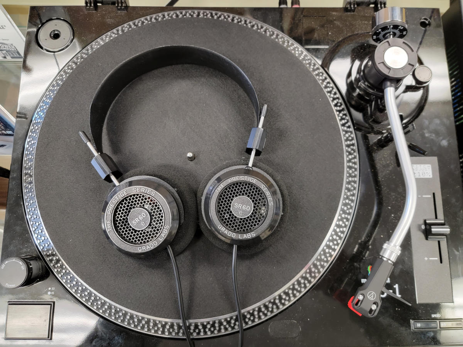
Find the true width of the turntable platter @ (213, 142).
Roughly 33.9 centimetres
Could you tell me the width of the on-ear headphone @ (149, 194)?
Roughly 18.0 centimetres
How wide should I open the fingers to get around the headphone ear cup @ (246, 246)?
Roughly 8.6 centimetres
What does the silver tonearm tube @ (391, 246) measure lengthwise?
Roughly 19.9 centimetres
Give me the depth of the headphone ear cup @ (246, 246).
Roughly 38.2 centimetres
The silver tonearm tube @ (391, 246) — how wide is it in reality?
Roughly 0.9 centimetres
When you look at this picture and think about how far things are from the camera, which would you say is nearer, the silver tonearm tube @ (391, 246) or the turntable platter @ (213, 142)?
The silver tonearm tube
